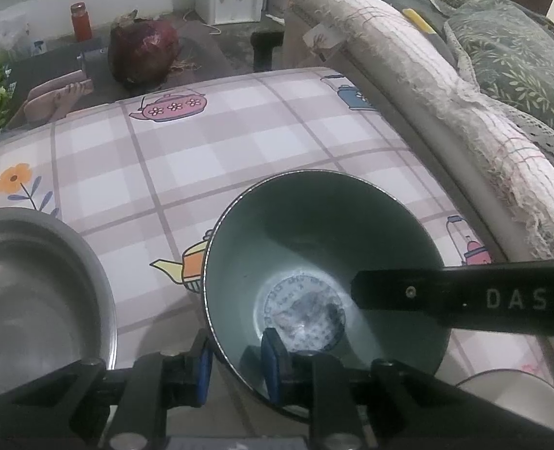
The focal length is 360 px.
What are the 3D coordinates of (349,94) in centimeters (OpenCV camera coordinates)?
(8.2, -14.3, 37.8)

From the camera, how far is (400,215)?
171 mm

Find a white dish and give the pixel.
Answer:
[520,406]

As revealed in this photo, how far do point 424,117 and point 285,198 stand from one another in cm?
24.4

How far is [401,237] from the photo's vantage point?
173 millimetres

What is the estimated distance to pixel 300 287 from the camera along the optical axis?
0.623ft

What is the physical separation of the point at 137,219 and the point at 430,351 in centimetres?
20.2

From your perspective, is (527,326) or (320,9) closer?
(527,326)

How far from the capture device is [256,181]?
0.278m

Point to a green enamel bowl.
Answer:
(310, 237)

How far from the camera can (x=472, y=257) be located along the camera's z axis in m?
0.265

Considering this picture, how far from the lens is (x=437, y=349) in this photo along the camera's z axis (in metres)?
0.143

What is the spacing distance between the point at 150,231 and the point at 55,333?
0.094 m

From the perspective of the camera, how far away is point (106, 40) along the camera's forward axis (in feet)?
1.699

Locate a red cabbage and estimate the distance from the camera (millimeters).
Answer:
(143,51), 381 millimeters

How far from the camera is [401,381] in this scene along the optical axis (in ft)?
0.270

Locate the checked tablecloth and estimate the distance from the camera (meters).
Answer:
(233, 139), 0.303 meters

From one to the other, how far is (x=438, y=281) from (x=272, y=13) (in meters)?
1.857

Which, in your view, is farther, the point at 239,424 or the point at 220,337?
the point at 239,424

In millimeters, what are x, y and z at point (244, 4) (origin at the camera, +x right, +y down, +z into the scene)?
(-122, -1053, 1499)

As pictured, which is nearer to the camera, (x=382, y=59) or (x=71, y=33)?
(x=382, y=59)
